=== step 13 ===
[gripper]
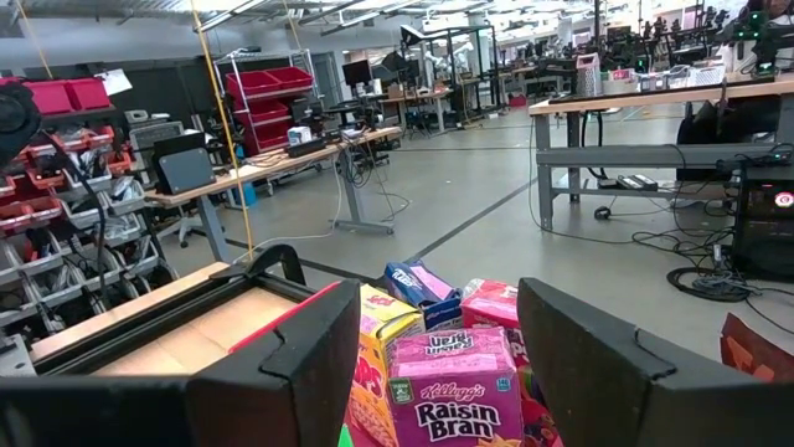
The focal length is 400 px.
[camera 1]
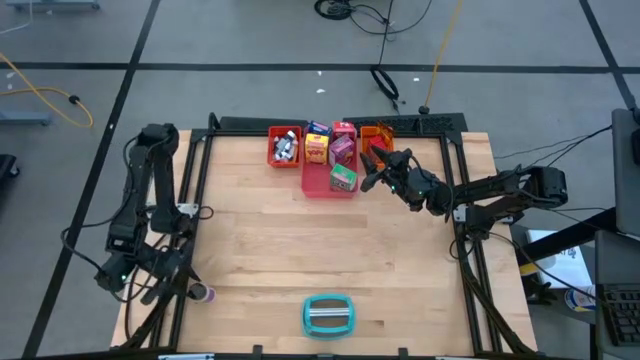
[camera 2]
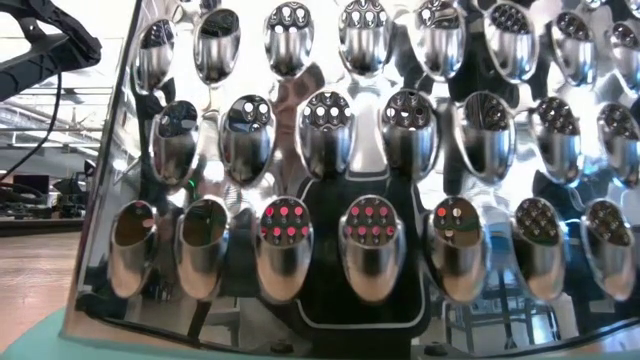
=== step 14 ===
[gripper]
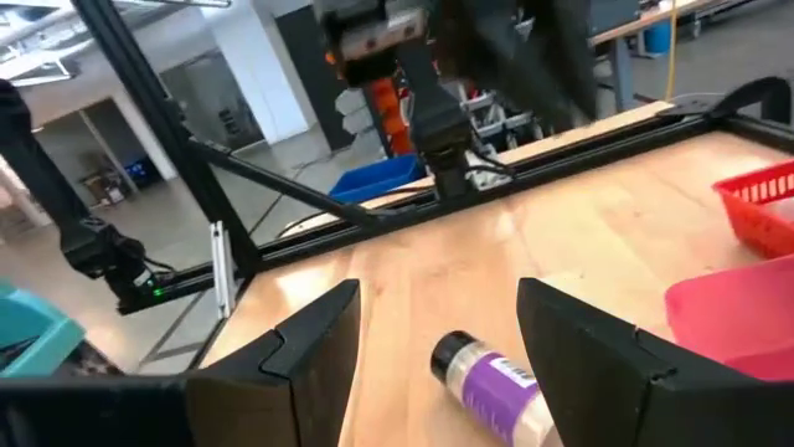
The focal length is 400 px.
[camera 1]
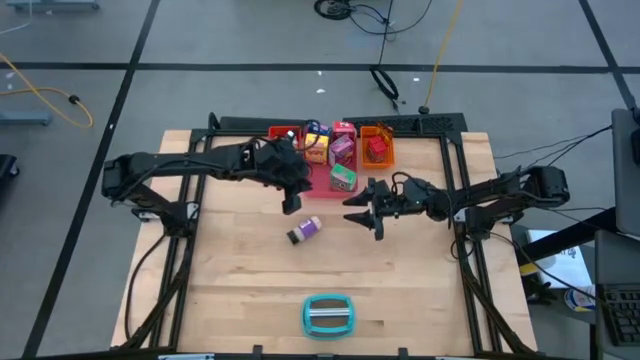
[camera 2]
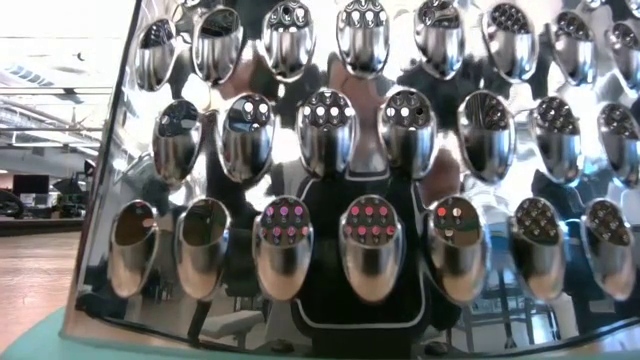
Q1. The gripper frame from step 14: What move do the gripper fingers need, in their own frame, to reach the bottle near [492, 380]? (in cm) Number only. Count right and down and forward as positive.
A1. [5.2, 13.6, 11.9]

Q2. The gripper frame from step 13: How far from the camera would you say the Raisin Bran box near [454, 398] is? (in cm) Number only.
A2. 22.3

